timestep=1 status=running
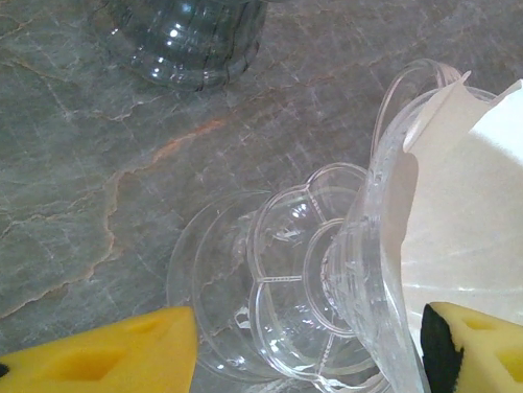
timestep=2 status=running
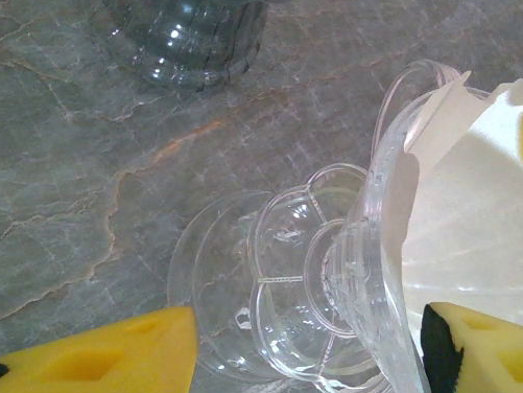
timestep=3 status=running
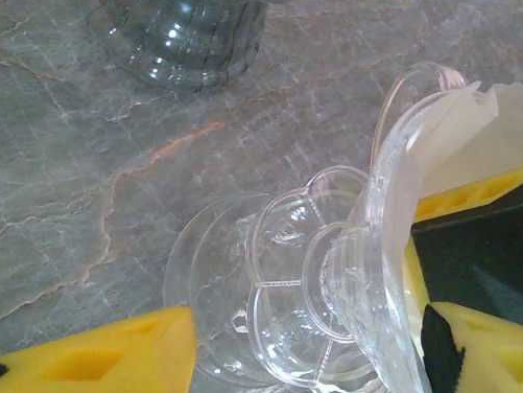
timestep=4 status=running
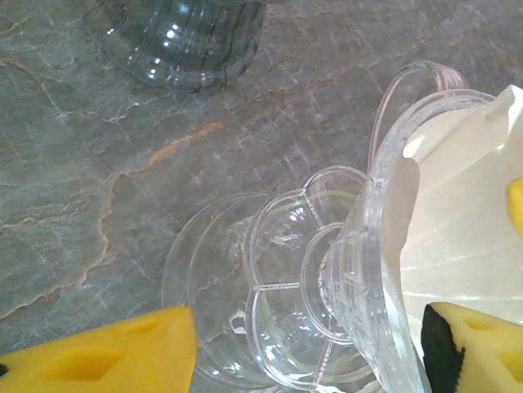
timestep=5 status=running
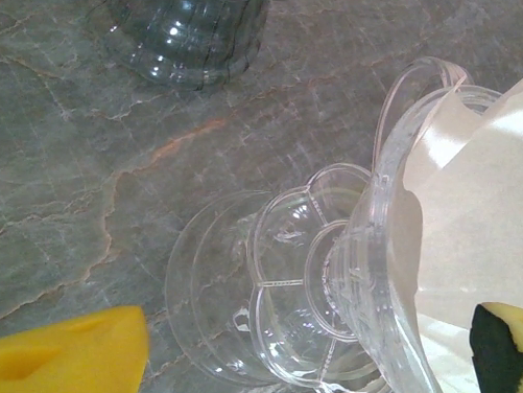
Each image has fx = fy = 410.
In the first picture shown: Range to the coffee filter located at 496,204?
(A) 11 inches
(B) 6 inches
B
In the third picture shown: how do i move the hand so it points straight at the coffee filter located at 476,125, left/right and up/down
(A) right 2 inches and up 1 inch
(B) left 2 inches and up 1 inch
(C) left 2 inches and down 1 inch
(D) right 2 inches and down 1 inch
A
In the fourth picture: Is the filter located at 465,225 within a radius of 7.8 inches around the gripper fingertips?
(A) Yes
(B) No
A
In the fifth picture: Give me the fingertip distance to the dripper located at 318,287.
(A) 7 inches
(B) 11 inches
A
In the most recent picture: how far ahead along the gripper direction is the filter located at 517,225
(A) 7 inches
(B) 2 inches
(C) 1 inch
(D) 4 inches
B
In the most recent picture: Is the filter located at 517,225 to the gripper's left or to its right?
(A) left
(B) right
B
